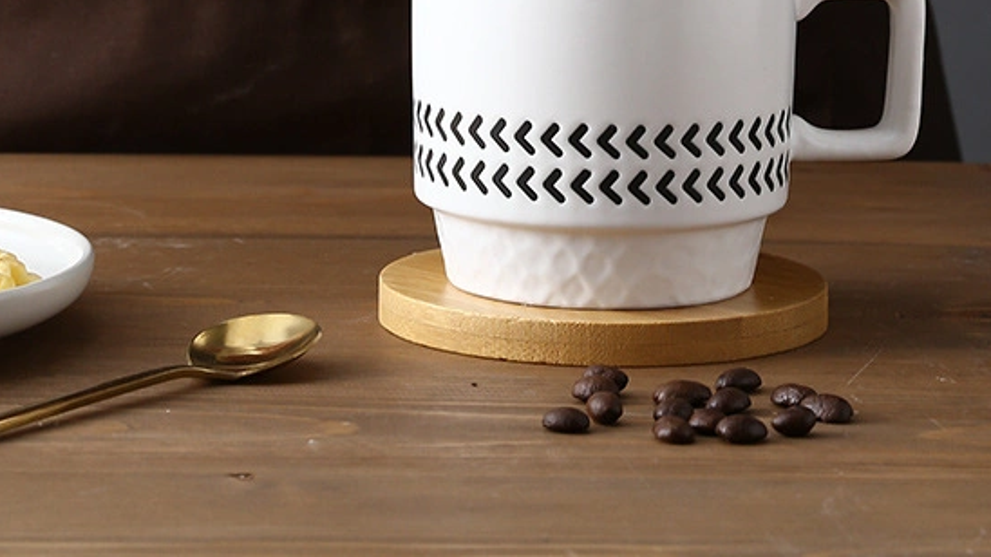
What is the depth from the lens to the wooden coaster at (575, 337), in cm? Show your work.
Edge pixels: (377, 306), (828, 314)
True size across the view ≈ 10.2 cm
Size in pixels = sqrt((828 - 377)^2 + (314 - 306)^2) = 451 px
Focal length ≈ 5740 px
Distance = focal length * true size / size in pixels = 5740 * 10.2 / 451 = 129.8 cm
